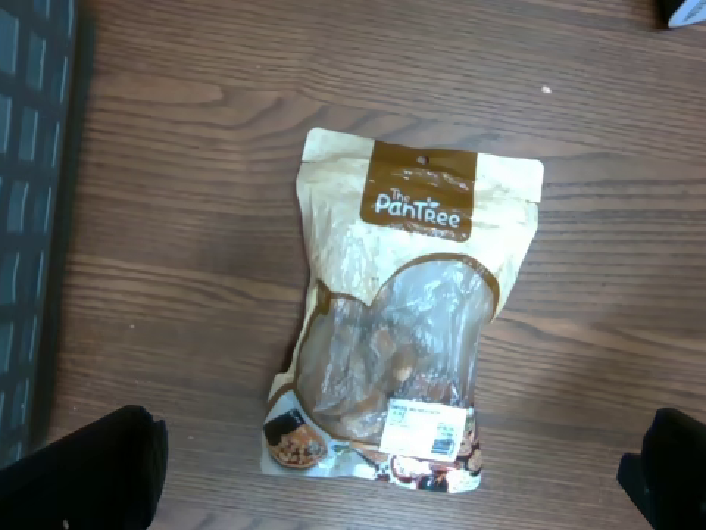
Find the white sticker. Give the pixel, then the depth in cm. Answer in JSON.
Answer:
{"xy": [427, 432], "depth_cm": 29.3}

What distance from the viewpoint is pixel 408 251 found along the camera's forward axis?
0.962 feet

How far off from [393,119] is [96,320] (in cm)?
24.1

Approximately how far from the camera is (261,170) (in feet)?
1.075

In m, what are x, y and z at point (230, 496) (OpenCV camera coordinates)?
(-0.084, 0.159, 0.334)

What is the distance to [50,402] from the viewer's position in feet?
1.093

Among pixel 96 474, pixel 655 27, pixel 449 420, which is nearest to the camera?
pixel 96 474

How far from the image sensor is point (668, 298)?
1.059 ft

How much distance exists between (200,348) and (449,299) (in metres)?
0.170

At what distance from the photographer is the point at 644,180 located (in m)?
0.322

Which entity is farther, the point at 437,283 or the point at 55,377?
the point at 55,377

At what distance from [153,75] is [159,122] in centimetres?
3.1

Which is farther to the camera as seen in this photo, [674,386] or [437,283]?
[674,386]

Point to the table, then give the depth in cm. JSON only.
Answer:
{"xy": [652, 177], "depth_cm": 32.2}

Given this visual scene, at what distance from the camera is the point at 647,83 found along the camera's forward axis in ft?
1.054

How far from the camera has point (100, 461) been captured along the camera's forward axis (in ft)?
0.264

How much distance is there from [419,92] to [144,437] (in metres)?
0.289

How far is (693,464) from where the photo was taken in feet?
0.238

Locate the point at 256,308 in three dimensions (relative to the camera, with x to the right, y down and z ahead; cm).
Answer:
(-6.4, 2.9, 32.9)
